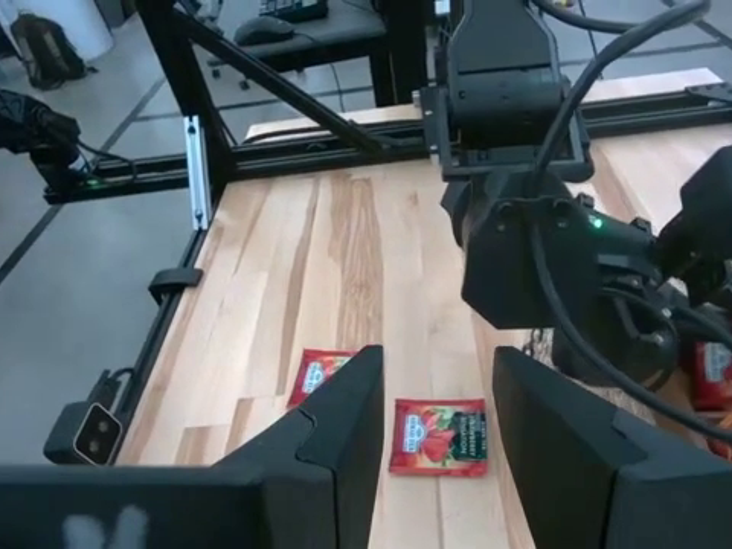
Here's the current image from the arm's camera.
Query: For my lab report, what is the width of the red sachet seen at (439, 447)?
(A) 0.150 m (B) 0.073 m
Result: B
